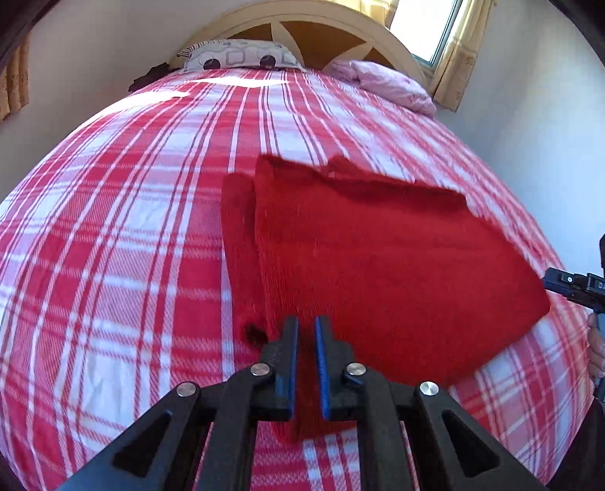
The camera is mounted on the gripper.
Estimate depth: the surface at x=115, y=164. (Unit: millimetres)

I'd say 234 millimetres.

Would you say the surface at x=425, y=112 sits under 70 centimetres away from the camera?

no

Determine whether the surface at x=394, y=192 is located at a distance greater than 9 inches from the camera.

yes

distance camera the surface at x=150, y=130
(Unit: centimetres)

Looks like 30.8 centimetres.

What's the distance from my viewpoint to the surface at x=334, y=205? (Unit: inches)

Roughly 8.9 inches.

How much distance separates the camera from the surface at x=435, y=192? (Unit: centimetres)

It's roughly 30.8 centimetres from the lens.

